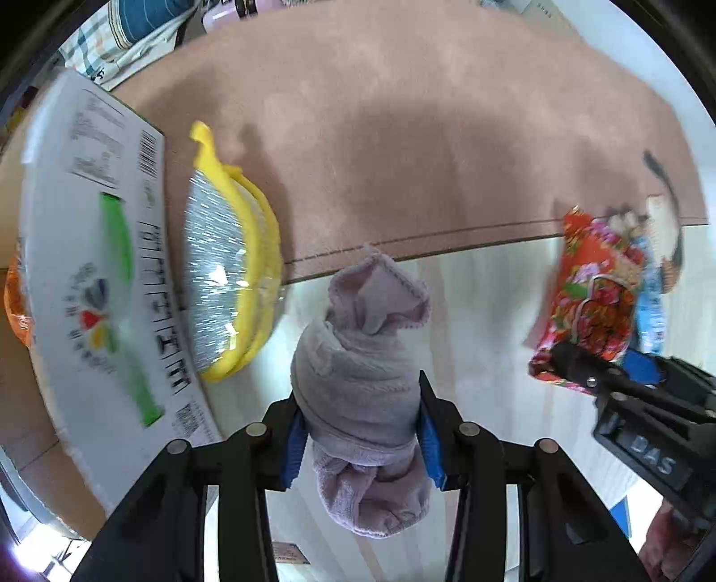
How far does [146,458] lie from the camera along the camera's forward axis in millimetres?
116

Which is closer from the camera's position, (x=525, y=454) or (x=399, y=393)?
(x=525, y=454)

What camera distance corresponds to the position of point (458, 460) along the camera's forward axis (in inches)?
2.66

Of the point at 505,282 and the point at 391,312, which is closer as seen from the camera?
the point at 391,312

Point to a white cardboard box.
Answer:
(90, 251)

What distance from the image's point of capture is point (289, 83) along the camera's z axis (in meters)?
0.14

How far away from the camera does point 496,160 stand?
0.15 metres

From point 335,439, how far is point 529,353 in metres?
0.15

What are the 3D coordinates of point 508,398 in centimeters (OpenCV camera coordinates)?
(11.0, 6.9, 17.2)

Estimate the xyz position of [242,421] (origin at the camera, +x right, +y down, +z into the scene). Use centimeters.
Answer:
(-8.3, 8.4, 17.3)

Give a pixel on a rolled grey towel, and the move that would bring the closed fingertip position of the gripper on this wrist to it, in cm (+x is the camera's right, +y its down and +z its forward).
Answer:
(358,358), offset (0.0, -1.6, -3.8)

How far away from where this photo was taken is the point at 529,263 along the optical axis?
0.528 ft

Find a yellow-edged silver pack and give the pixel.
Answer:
[228, 269]

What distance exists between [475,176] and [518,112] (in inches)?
3.25

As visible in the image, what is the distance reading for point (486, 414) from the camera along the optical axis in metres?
0.17

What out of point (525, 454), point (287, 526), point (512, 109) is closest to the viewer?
point (525, 454)

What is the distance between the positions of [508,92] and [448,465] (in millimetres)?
248

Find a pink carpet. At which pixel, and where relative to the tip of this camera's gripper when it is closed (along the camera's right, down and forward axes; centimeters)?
[403,134], offset (2.9, -14.3, 2.0)

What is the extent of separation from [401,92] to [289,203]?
4.36 inches

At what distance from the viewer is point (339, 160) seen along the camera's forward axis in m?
0.15

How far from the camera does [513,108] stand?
0.15 meters
